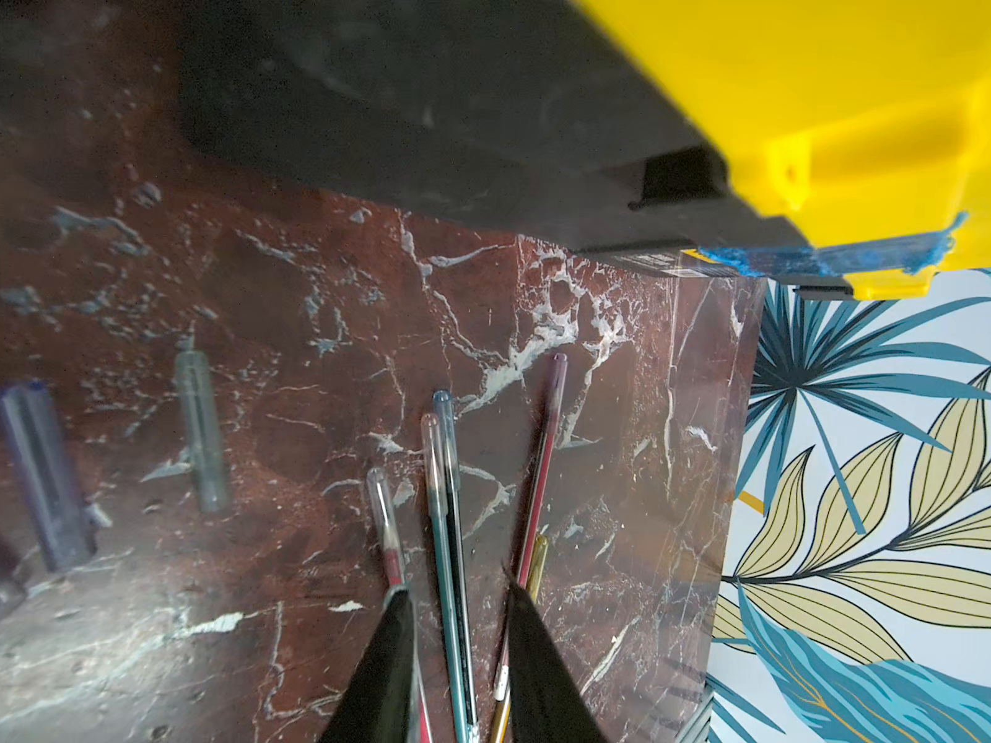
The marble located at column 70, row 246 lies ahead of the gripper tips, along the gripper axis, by 5.0cm.
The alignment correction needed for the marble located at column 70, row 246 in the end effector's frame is 10.3cm to the left and 6.6cm up.
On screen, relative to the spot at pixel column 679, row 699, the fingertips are higher.
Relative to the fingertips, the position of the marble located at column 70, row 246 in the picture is higher.
